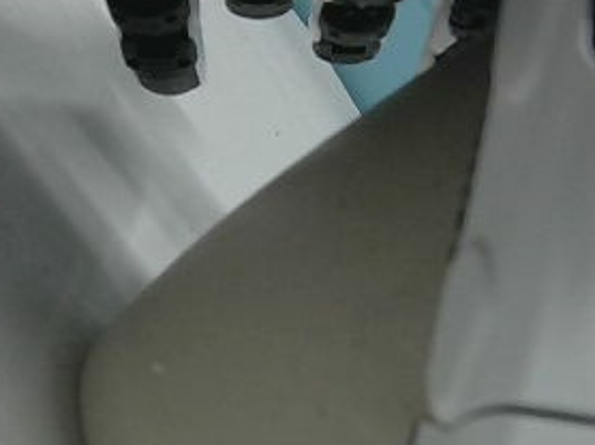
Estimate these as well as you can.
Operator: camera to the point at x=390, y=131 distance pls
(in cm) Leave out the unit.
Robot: 13.2
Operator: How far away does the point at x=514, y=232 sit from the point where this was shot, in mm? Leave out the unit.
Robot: 80
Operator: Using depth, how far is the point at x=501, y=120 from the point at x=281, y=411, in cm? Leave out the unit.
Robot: 6.7
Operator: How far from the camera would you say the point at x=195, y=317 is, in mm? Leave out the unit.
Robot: 144
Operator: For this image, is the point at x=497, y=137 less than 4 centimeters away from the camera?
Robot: nope
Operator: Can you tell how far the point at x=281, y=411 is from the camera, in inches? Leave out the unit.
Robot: 5.3
